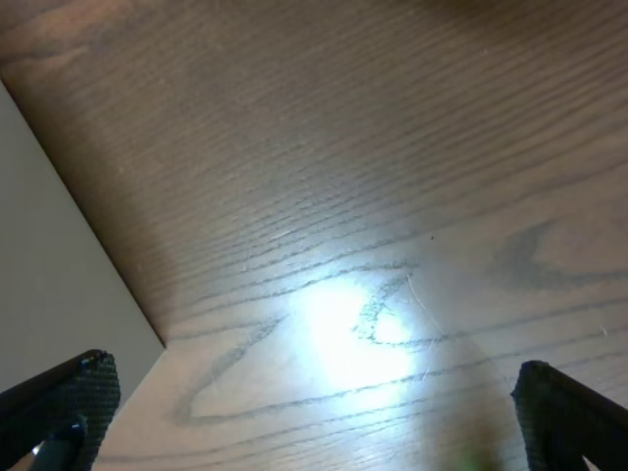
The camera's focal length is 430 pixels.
### What is the Euclidean distance between the point at <569, 236> and the point at <487, 194> in m?
0.051 m

### distance from camera to the point at <132, 427> in m?
0.301 m

### Which of the point at <55, 416> and the point at <487, 194> is the camera farther from?
the point at <487, 194>

### What depth does the camera see the point at <569, 236> at in m?
0.226 m

### What distance separates the point at <407, 178> from the camera in m?
0.226 m

### How far away does the point at <293, 327> sit from the point where this was shot in m?
0.261 m

### Please tell me the depth of the point at <75, 401> as seen from the camera. [m]
0.082 m

